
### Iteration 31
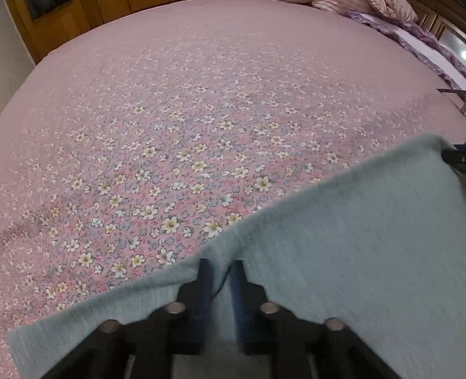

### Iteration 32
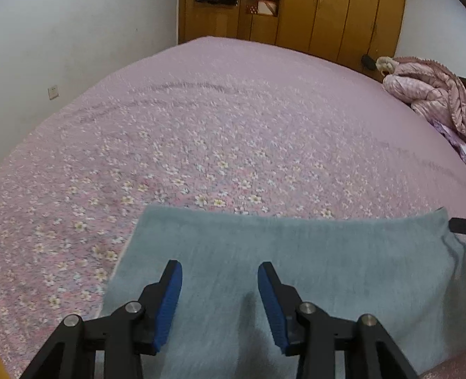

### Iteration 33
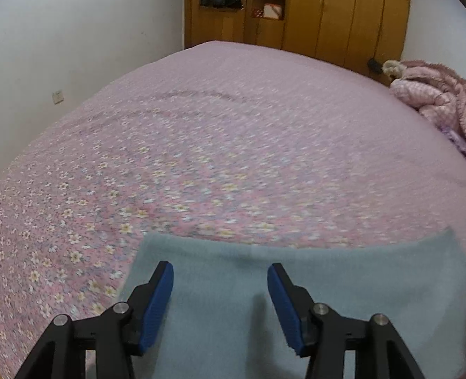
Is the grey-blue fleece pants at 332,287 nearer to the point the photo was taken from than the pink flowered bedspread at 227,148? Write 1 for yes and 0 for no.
1
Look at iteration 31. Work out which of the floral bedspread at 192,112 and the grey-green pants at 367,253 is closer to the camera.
The grey-green pants
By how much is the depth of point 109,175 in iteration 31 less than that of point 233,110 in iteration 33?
6.6 inches
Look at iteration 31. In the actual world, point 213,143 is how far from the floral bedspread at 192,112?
Roughly 2.0 inches
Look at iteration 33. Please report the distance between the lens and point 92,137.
Roughly 10.2 inches
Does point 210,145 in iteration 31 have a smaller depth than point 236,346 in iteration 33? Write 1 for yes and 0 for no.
0
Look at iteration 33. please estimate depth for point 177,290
Roughly 5.1 inches
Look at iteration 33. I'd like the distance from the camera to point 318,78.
Roughly 25.3 inches
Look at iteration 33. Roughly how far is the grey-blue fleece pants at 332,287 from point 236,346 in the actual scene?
Roughly 3.4 inches
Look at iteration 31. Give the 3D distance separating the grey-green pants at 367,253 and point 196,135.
Roughly 6.7 inches
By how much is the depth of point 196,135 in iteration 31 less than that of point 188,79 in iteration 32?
9.7 inches
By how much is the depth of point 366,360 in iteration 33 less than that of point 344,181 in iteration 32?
7.8 inches
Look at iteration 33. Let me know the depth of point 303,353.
Roughly 2.3 inches
